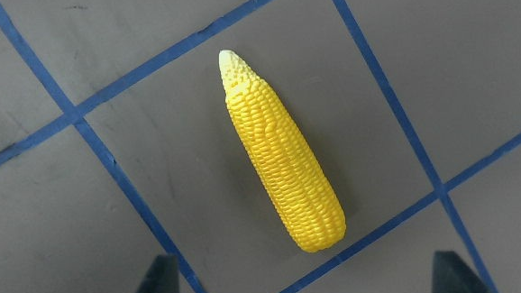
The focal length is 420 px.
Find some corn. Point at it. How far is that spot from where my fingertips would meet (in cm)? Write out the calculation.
Where the fingertips would meet: at (301, 263), depth ≈ 16.0 cm
Corn: at (301, 195), depth ≈ 33.0 cm
Ahead = object depth - fingertip depth = 33.0 - 16.0 = 17.0 cm
Right of the fingertips ≈ 1.2 cm
Down from the fingertips ≈ 0.8 cm
Straight-line distance = √(ahead² + right² + down²) = √(17.0² + 1.2² + 0.8²) = 17.1 cm
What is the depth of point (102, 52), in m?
0.337
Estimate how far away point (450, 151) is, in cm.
39.6
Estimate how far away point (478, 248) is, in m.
0.416
